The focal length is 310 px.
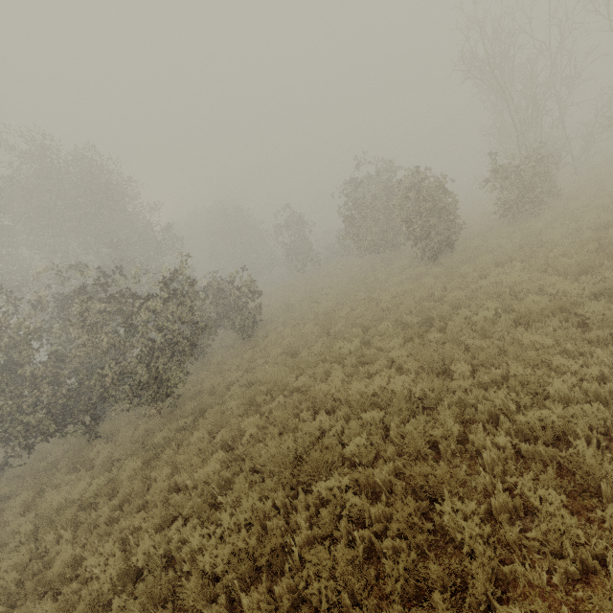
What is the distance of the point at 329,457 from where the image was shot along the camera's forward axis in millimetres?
5652

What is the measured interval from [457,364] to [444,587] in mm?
4150

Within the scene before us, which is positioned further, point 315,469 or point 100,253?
point 100,253

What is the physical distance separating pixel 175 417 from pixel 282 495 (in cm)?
706

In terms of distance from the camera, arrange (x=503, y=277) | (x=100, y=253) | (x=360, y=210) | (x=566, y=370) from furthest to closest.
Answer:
(x=100, y=253) → (x=360, y=210) → (x=503, y=277) → (x=566, y=370)

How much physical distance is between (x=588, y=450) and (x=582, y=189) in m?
19.3

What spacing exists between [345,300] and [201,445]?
390 inches

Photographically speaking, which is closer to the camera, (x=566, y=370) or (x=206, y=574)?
(x=206, y=574)

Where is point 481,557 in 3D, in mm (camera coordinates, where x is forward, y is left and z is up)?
(3572, -2037, -2930)

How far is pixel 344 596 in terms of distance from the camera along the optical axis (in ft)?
12.2

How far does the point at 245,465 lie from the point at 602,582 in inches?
234

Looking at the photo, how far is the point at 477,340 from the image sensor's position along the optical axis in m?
7.64

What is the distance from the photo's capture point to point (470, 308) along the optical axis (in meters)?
9.21

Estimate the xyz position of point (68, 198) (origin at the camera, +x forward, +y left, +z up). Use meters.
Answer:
(21.42, 16.64, 7.53)

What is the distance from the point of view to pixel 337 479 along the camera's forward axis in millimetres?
5297

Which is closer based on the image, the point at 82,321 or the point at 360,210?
the point at 82,321

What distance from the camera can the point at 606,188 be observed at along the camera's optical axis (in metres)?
15.6

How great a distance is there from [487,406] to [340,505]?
3107mm

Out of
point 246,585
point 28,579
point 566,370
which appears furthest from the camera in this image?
point 28,579

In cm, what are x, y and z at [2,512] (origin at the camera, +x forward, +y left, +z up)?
(957, 950, -645)

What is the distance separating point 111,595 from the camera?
5141mm

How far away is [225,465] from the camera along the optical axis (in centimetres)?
739

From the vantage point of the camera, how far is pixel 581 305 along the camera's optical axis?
22.2ft
